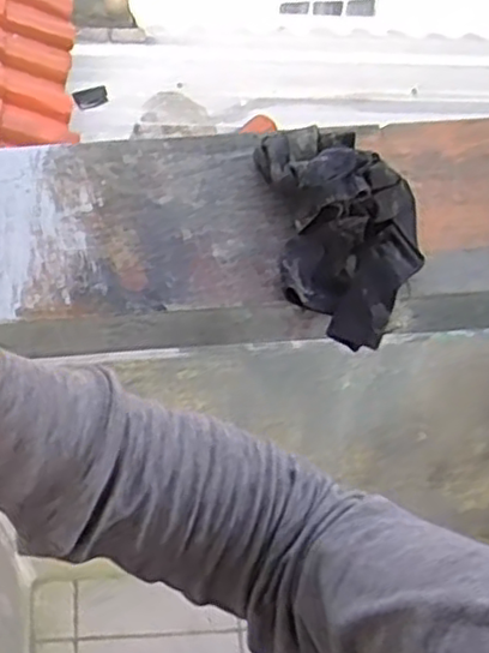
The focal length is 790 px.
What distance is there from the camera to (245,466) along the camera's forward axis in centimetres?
35.5

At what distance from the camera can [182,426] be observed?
1.153ft

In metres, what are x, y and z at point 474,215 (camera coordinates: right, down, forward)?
(0.226, -0.110, 0.815)

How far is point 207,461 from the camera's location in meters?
0.35

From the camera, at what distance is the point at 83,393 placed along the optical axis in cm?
31.9

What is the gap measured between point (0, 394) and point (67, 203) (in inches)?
19.86

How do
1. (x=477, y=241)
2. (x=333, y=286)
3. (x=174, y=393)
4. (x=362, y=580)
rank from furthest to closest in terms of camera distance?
(x=174, y=393)
(x=477, y=241)
(x=333, y=286)
(x=362, y=580)

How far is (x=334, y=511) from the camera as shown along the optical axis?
1.173 feet

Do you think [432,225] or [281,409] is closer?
[432,225]

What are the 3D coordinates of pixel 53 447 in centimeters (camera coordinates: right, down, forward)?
(-7.6, 4.8, 30.8)

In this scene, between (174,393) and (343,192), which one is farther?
(174,393)

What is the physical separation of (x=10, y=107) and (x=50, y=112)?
7.03 inches

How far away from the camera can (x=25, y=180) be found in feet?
2.56

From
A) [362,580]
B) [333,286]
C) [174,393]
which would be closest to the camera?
[362,580]

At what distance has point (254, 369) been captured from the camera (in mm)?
934

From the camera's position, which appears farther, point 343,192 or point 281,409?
point 281,409

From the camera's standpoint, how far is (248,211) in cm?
77.1

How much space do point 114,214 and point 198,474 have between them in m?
0.47

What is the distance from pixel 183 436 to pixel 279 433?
690 mm

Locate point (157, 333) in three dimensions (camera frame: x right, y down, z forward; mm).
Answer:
(-82, 6, 736)

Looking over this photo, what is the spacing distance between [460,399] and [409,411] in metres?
0.08

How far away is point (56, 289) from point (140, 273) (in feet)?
0.26

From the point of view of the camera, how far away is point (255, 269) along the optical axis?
2.401ft
